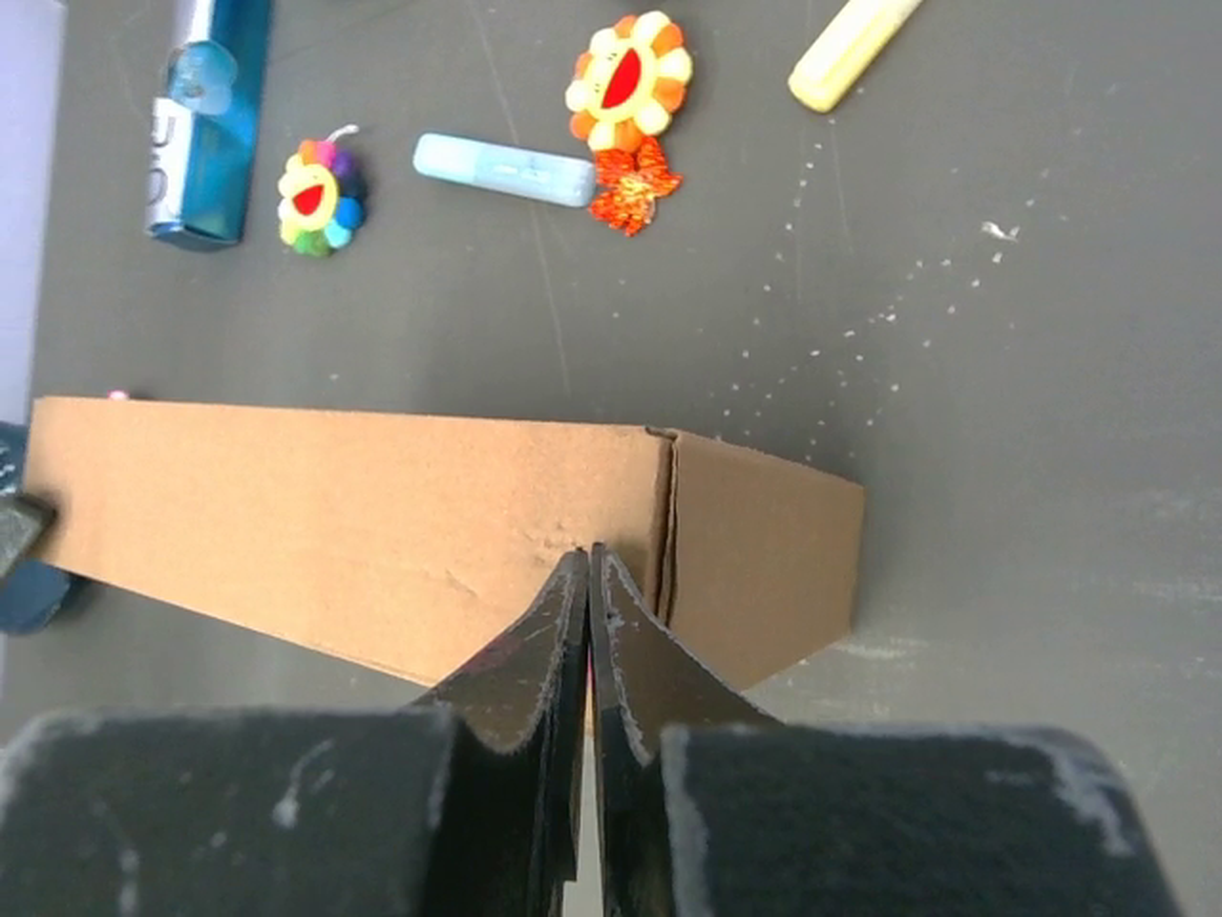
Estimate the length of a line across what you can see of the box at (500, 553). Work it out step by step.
Physical size ≈ 29.1 cm
Endpoints: (55, 531), (856, 572)
Apparent size = sqrt((856 - 55)^2 + (572 - 531)^2) = 802 px
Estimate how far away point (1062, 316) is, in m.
0.27
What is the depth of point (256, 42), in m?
0.53
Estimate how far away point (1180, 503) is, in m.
0.25
